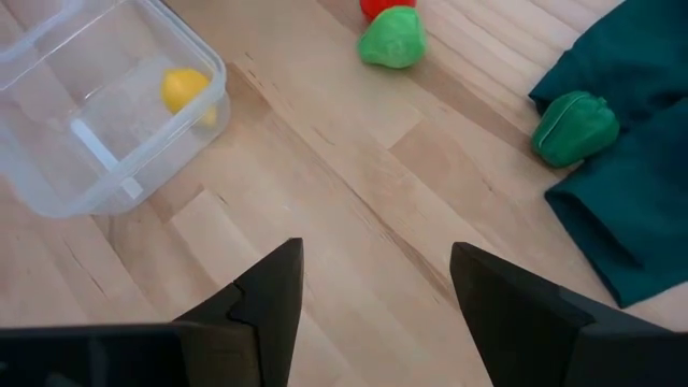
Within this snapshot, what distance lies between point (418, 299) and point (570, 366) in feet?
0.680

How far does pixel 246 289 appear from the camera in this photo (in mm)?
72

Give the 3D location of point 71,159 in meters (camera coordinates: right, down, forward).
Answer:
(-0.256, -0.036, 0.328)

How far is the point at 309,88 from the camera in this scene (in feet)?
1.083

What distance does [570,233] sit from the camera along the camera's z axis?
0.266 m

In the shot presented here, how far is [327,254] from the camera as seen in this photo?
11.03 inches

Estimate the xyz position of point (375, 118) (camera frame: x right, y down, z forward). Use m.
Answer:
(0.030, -0.070, 0.313)

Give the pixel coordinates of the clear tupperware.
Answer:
(74,140)

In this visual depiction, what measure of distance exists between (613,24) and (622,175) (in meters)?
0.134

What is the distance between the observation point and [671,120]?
249 millimetres

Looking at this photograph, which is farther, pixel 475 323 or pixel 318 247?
pixel 318 247

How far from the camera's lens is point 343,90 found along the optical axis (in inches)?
12.83

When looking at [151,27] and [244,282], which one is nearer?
[244,282]

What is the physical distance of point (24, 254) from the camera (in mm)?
306

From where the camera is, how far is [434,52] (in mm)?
330

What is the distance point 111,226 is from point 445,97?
31.8cm

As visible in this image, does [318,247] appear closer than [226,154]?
Yes

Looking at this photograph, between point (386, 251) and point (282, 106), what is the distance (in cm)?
16.3
